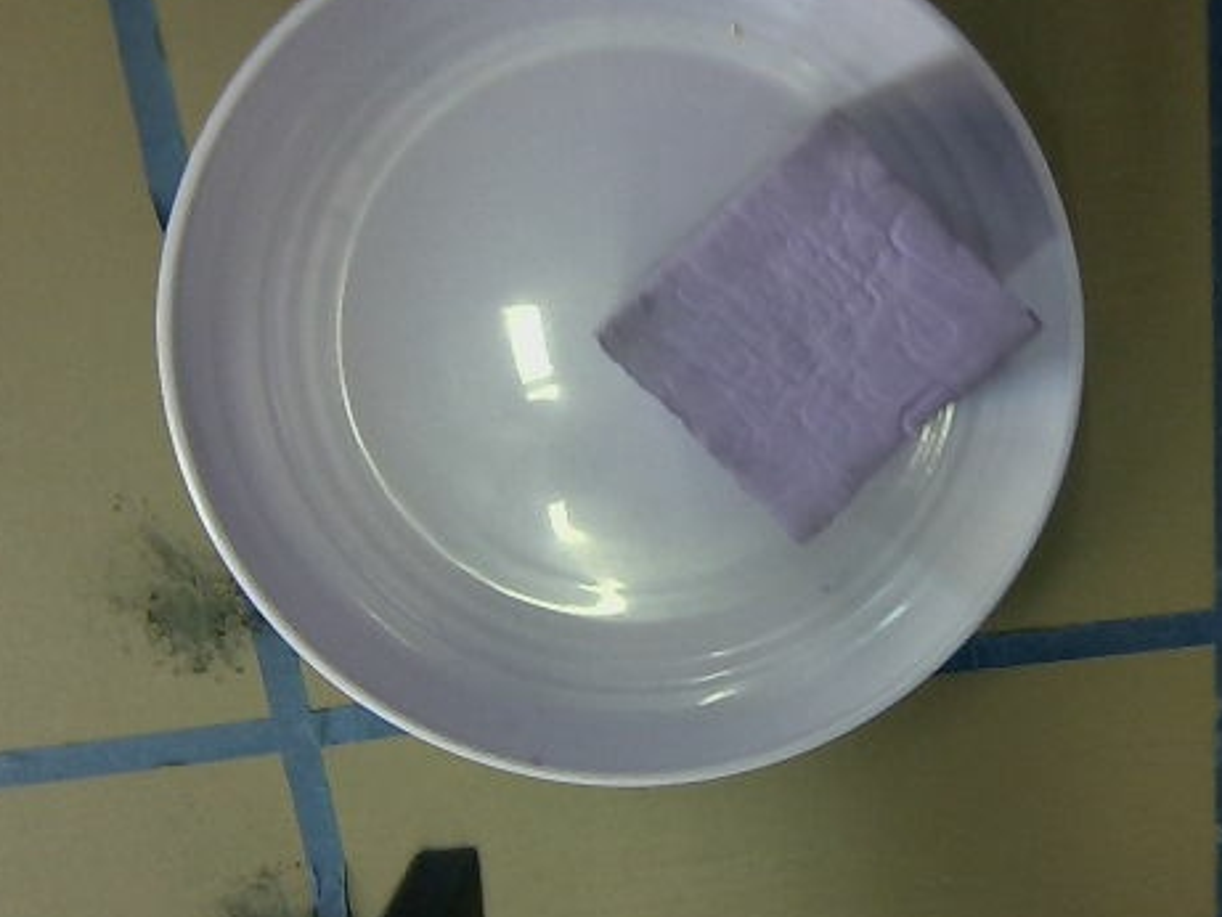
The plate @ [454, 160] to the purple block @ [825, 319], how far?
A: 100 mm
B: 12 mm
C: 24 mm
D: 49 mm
A
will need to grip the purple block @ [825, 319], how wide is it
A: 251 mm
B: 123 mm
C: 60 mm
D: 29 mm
C
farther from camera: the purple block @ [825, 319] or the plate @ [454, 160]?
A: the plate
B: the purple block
A
